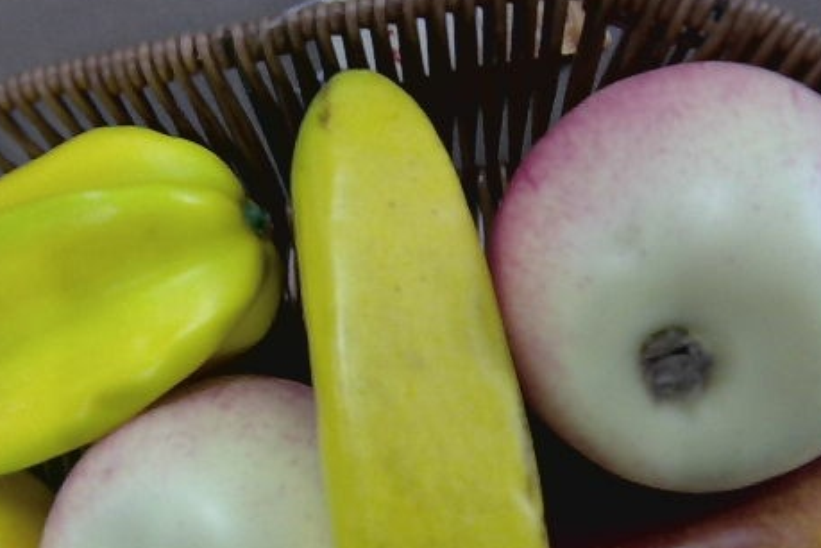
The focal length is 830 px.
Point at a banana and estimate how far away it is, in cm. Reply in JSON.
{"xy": [423, 430], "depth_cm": 13.2}
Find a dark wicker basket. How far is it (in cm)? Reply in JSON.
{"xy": [478, 54], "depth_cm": 18.6}
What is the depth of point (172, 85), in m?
0.191
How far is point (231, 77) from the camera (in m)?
0.190
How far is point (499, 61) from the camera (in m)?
0.187
